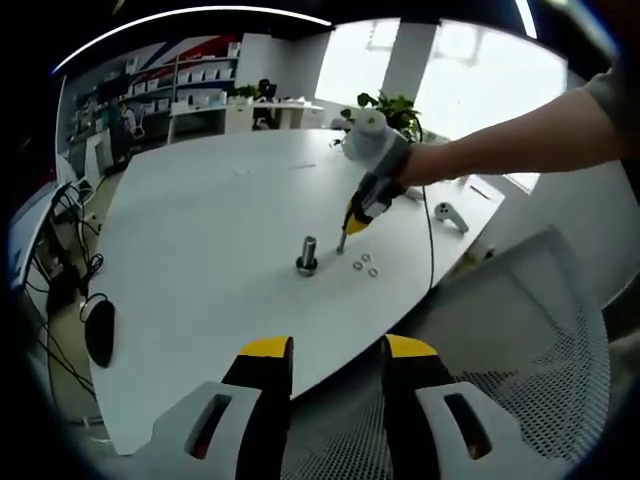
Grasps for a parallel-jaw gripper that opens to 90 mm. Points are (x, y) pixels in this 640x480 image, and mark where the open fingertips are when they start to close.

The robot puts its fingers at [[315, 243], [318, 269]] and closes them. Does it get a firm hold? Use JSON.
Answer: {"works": true}

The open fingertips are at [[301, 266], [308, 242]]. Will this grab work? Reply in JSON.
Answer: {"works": true}

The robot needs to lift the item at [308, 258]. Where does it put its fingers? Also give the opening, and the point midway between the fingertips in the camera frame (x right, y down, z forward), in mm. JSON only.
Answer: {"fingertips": [[297, 254], [318, 256]], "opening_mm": 34, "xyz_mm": [-40, 18, 337]}

